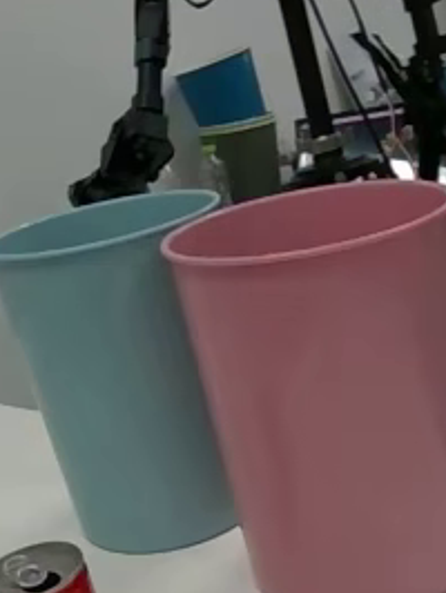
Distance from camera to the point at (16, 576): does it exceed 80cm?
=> No
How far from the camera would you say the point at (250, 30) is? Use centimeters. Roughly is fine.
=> 250cm
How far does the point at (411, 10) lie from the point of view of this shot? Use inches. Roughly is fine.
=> 44in
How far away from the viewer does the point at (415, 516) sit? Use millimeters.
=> 467mm
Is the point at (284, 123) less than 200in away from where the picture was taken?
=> Yes
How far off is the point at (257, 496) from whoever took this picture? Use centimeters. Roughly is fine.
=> 49cm
